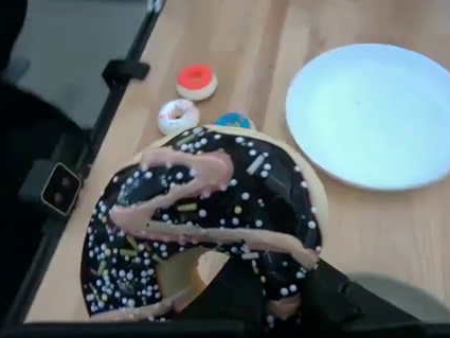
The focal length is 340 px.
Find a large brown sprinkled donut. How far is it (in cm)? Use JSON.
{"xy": [217, 191], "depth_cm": 8.4}
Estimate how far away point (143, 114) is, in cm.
40.7
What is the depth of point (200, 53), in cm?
44.4
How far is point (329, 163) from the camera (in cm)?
34.3
